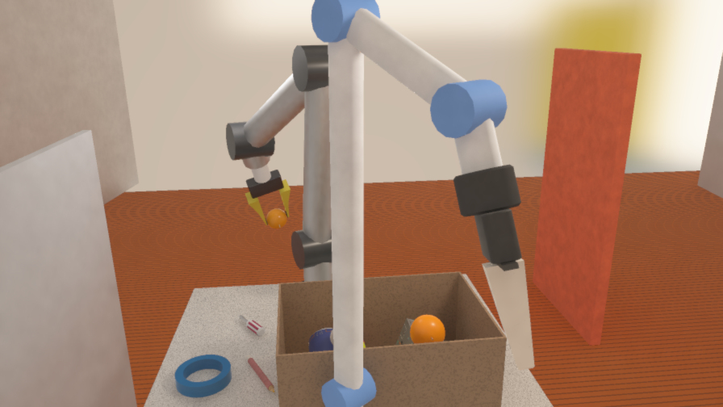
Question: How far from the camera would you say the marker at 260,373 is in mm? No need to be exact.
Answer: 1073 mm.

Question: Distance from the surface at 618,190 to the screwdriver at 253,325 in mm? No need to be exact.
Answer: 1965 mm.

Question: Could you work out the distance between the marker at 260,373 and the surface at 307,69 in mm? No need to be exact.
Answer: 614 mm.

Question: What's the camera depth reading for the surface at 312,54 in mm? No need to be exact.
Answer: 1094 mm.

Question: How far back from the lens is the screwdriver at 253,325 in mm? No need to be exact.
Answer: 1230 mm.

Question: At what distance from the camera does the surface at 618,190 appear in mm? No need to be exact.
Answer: 2519 mm.

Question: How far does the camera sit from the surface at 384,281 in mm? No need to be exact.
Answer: 1123 mm.

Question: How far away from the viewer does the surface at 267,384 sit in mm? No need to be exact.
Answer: 1040 mm.

